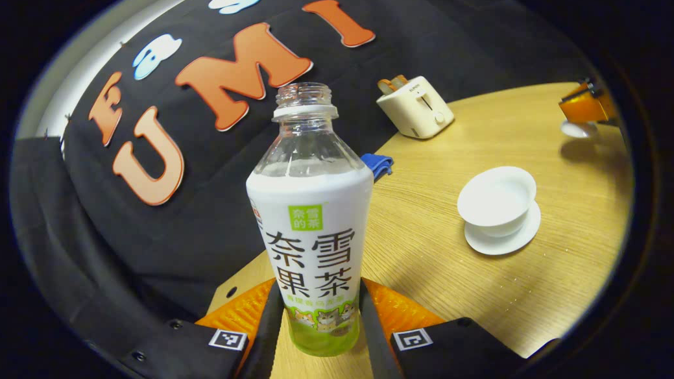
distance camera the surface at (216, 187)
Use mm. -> 547 mm
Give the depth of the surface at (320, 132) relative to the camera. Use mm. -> 87 mm
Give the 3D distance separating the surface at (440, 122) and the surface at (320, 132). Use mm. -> 578 mm
